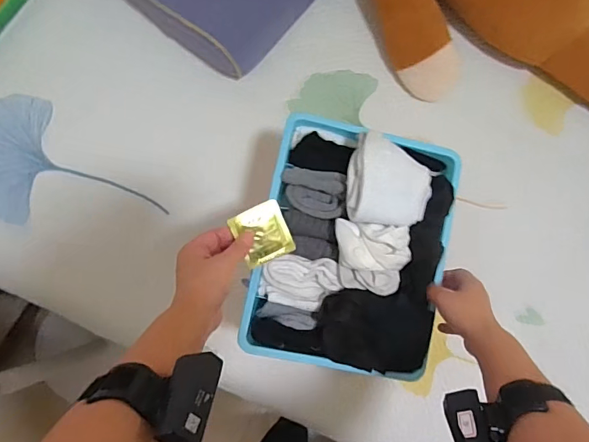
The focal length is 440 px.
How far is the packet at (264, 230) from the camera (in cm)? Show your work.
Endpoints: (250, 208), (271, 259)
True size ≈ 6.6 cm
Apparent size = √((271 − 250)² + (259 − 208)²) = 55 px
Distance = focal length × true size / apparent size = 440 × 6.6 / 55 = 52.8 cm
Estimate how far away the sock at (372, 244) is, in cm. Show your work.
Endpoints: (337, 242), (410, 251)
True size ≈ 8.9 cm
Apparent size = √((410 − 337)² + (251 − 242)²) = 74 px
Distance = focal length × true size / apparent size = 440 × 8.9 / 74 = 52.9 cm
